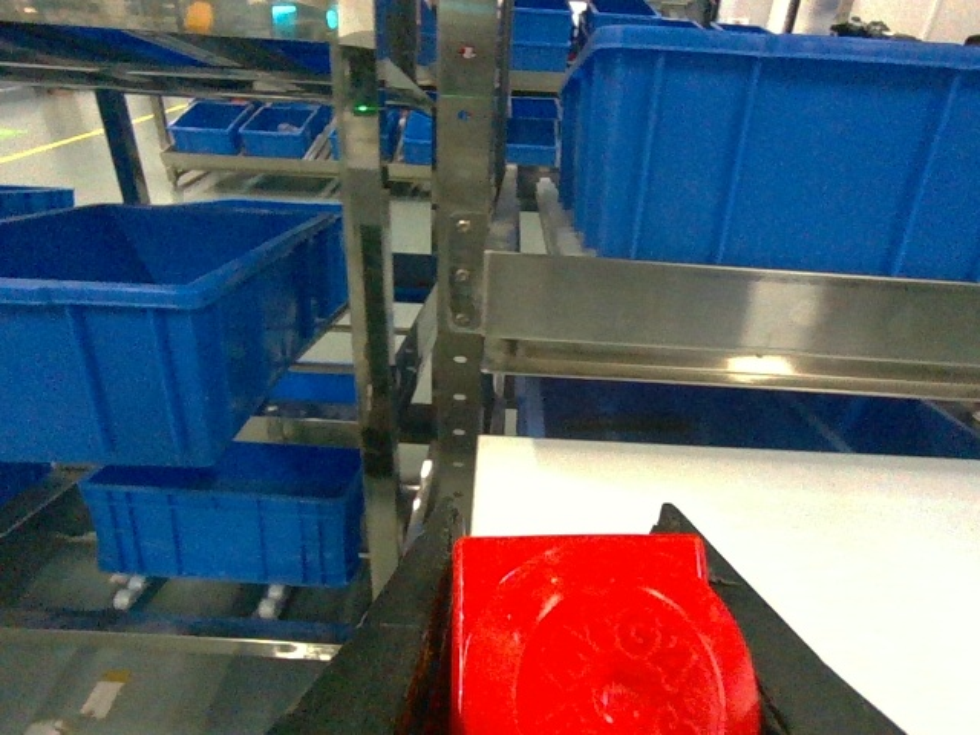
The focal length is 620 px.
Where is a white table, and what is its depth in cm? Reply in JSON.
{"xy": [734, 489], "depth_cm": 49.6}
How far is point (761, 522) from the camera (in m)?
0.467
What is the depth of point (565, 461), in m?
0.518
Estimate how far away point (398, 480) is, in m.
0.737
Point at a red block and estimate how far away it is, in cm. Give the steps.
Location: (591, 645)
Edge pixels: (452, 634), (741, 634)
Span in pixels = 741 - 452 = 289 px
Real span: about 3.1 cm
Distance from the camera = focal length * real span / span in pixels = 620 * 3.1 / 289 = 6.7 cm
